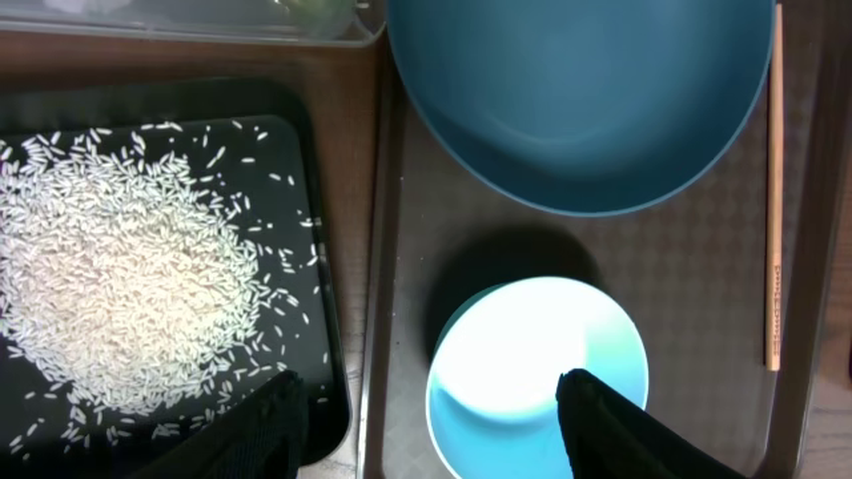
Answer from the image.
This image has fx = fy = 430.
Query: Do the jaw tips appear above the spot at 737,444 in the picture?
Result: yes
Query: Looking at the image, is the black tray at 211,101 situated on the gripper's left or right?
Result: left
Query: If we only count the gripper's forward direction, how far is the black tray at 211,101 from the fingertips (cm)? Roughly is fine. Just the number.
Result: 16
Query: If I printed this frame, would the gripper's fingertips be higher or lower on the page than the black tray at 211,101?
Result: lower
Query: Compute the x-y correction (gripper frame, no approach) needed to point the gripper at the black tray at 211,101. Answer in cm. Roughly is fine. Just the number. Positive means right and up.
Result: (-11, 4)
